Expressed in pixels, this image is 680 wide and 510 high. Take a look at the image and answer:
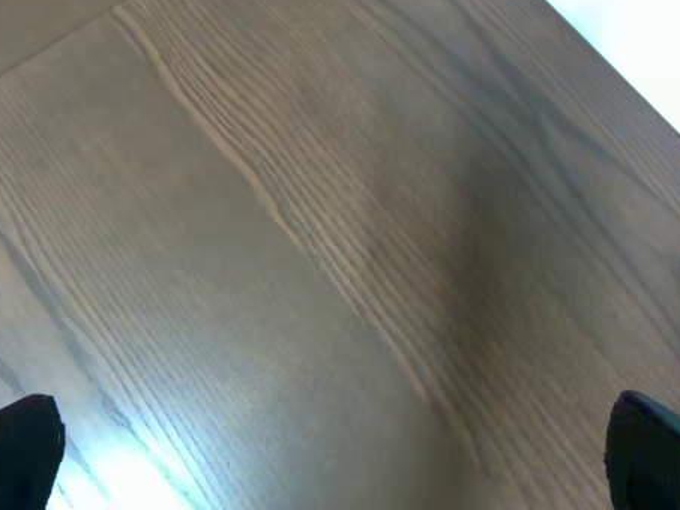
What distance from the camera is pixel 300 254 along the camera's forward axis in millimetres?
414

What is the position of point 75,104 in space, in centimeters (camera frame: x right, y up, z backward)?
(-23.5, 13.5, -41.1)

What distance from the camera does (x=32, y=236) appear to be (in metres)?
0.38

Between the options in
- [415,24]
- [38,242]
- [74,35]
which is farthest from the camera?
[415,24]

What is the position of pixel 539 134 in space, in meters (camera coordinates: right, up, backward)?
(0.186, 0.114, -0.476)

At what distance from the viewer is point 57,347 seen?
36.5 centimetres

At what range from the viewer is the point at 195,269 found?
39.7cm

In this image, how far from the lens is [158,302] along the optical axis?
386 mm

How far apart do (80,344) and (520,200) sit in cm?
39.8

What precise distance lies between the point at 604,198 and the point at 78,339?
1.564 feet

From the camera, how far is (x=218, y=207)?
1.348ft

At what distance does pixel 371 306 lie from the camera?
16.30 inches

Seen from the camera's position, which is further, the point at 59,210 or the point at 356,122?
the point at 356,122

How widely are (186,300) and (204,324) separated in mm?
25

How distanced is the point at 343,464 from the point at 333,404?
1.80 inches

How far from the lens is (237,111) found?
433mm

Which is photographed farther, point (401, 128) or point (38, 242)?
point (401, 128)

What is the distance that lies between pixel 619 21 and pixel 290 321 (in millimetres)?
440

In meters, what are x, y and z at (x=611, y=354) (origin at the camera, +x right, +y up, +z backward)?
(0.231, -0.085, -0.439)

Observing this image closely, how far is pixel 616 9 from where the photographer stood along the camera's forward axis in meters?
0.51

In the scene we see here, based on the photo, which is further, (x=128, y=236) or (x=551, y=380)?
(x=551, y=380)

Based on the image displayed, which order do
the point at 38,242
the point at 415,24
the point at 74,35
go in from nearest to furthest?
the point at 38,242 < the point at 74,35 < the point at 415,24

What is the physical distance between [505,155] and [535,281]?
4.68 inches
